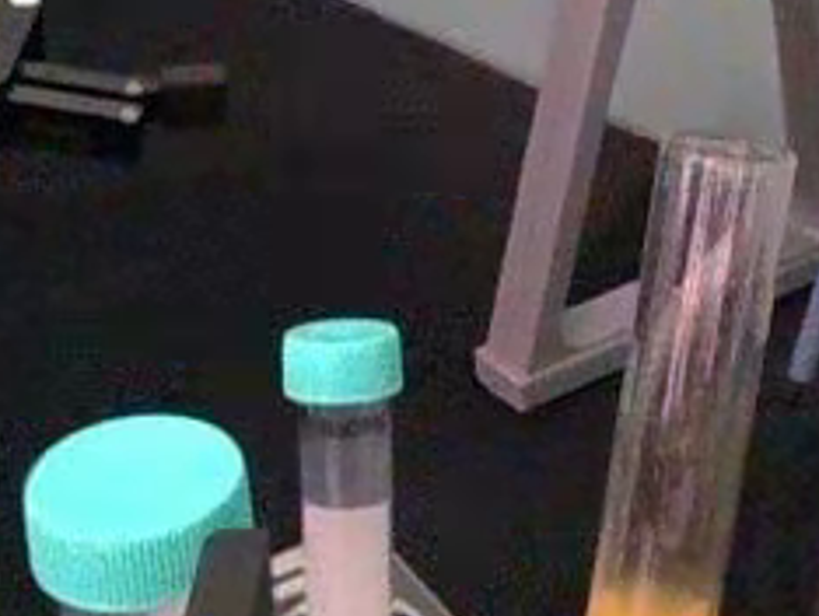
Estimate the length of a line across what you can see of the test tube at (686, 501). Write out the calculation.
Physical span: about 1.7 cm
Endpoints: (608, 489), (732, 509)
Span in pixels = sqrt((732 - 608)^2 + (509 - 489)^2) = 126 px
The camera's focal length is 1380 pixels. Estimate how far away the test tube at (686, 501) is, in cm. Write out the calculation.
Distance = focal length * physical span / span in pixels = 1380 * 1.7 / 126 = 18.6 cm
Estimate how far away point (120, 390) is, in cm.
45.2
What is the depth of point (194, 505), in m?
0.205
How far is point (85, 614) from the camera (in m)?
0.204
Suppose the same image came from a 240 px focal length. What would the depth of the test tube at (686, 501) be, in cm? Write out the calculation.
Distance = focal length * physical span / span in pixels = 240 * 1.7 / 126 = 3.2 cm
